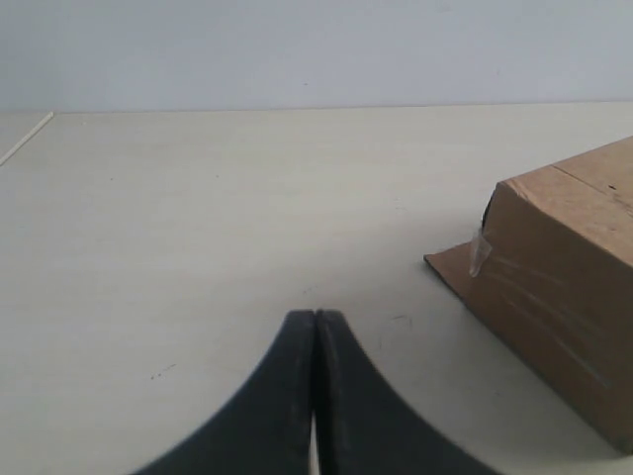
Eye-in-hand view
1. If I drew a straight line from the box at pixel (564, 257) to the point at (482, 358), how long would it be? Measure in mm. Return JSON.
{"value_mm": 91}
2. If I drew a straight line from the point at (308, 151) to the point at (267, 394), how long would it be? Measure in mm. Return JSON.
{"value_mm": 493}
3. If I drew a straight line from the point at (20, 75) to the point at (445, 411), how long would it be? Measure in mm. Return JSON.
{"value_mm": 635}
